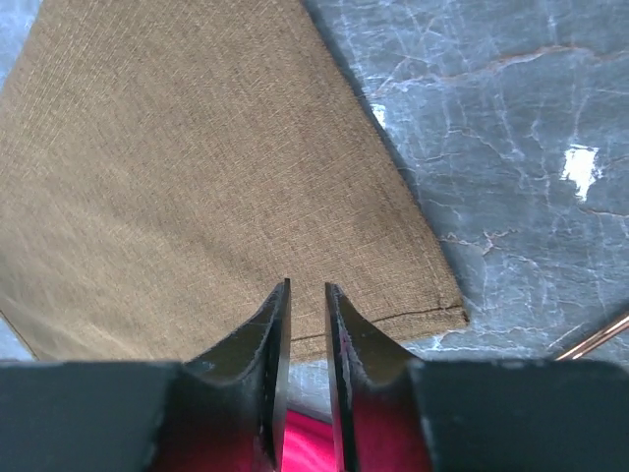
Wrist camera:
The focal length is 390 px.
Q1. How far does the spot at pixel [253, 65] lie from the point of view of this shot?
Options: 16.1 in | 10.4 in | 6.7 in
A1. 6.7 in

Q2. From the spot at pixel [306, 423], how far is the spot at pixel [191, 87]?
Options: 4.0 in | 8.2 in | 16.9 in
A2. 8.2 in

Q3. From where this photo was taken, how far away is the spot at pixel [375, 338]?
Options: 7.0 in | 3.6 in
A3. 3.6 in

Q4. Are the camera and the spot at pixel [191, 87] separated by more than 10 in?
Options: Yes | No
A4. No

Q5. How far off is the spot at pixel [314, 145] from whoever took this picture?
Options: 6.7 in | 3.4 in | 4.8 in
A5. 6.7 in

